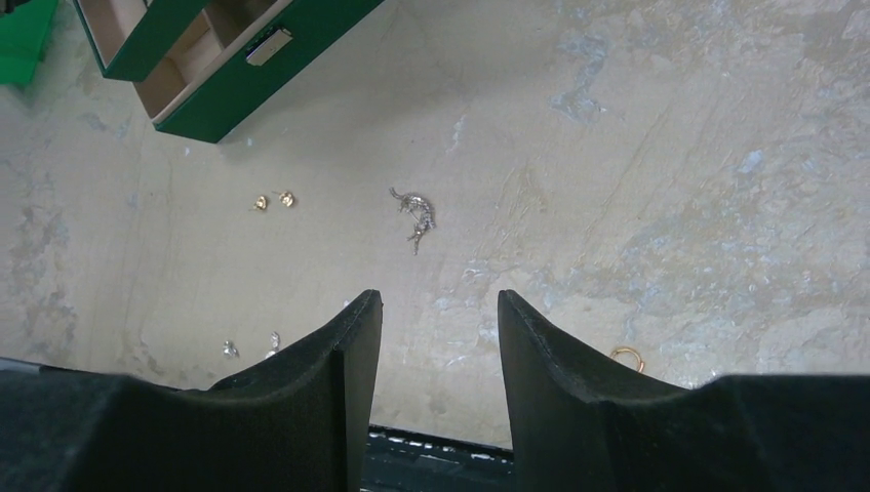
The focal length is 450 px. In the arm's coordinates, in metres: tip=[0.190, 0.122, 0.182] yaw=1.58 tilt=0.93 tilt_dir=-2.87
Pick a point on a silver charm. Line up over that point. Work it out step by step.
Silver charm: pixel (425, 210)
Going straight down, the gripper lands at: (522, 272)
Gap right in the picture ~ -0.072 m
Gap up in the picture ~ 0.045 m
Picture right, in the arm's axes = (cos(yaw), sin(yaw)) = (cos(1.58), sin(1.58)) = (-0.009, 1.000)
Picture up, in the arm's axes = (-sin(yaw), cos(yaw)) = (-1.000, -0.009)
Move = gap right * picture right + gap up * picture up = -0.072 * (-0.009, 1.000) + 0.045 * (-1.000, -0.009) = (-0.044, -0.072) m
New position = tip + move = (0.190, 0.122) + (-0.044, -0.072) = (0.146, 0.050) m
Distance to move = sqrt((-0.044)**2 + (-0.072)**2) = 0.084 m
Lined up before the move (within 0.02 m)? 0.084 >= 0.02, so no
